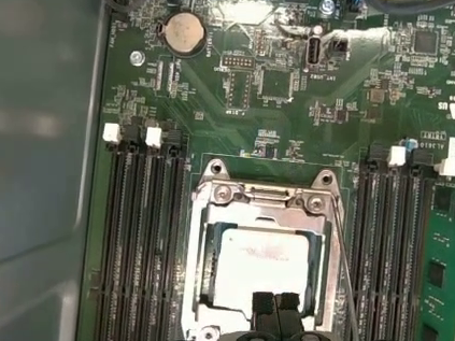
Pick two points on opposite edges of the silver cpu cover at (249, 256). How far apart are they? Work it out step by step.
True size: about 7.5 cm
Edges: (188, 251), (339, 264)
Size in pixels = sqrt((339 - 188)^2 + (264 - 251)^2) = 152 px
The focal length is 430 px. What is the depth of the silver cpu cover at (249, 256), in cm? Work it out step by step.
Distance from the camera = focal length * true size / size in pixels = 430 * 7.5 / 152 = 21.2 cm
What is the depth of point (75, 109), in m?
0.198
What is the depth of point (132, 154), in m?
0.211
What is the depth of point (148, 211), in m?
0.214
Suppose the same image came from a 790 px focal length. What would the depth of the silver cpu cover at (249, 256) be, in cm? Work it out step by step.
Distance from the camera = focal length * true size / size in pixels = 790 * 7.5 / 152 = 39.0 cm
